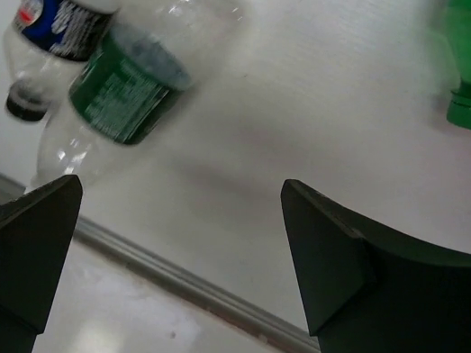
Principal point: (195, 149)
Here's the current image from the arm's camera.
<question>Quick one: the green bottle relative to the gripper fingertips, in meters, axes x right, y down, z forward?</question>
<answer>(0.152, -0.090, 0.039)</answer>
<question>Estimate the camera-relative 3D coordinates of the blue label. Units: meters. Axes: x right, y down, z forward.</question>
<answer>(-0.089, -0.081, 0.231)</answer>
